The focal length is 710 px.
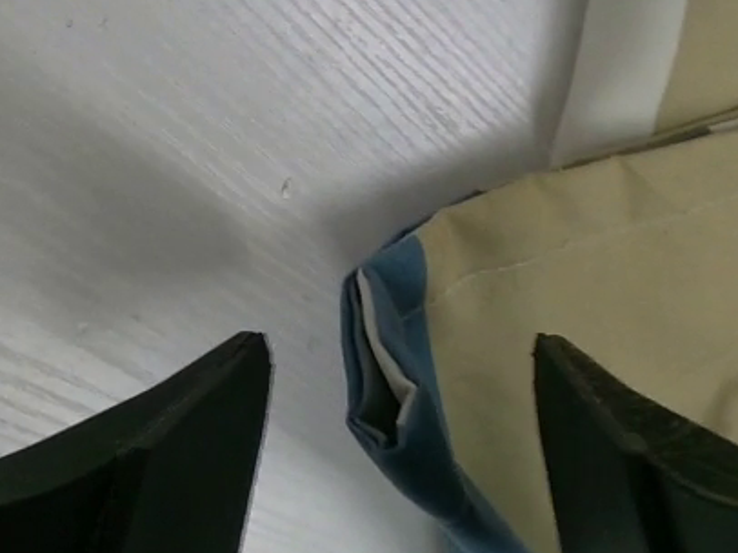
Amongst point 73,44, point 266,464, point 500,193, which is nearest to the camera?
point 73,44

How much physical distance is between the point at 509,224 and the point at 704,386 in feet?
0.316

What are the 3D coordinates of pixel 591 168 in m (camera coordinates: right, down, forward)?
(0.052, -0.025, 0.161)

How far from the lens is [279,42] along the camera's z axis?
149 millimetres

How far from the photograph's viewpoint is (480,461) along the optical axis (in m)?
0.188

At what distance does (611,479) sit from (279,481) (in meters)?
0.123

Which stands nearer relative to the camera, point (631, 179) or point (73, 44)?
point (73, 44)

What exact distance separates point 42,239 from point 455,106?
0.094 meters

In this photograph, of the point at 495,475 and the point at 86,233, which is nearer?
the point at 86,233

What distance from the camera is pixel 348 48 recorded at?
6.06 inches

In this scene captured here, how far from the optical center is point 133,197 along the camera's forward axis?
15.0 cm

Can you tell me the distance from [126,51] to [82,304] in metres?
0.054

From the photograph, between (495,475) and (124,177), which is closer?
(124,177)

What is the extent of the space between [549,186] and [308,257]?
0.191 feet

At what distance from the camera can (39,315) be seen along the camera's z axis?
0.155 metres

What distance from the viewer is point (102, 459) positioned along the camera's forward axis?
0.084m

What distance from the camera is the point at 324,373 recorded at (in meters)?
0.181

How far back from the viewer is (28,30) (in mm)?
134

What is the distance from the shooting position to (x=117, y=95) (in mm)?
143

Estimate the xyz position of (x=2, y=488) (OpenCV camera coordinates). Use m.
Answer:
(-0.036, 0.021, 0.073)

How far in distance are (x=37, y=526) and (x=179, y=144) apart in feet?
0.327

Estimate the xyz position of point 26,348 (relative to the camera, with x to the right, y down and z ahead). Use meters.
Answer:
(-0.072, 0.015, 0.157)

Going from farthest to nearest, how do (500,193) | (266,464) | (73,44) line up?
(266,464)
(500,193)
(73,44)
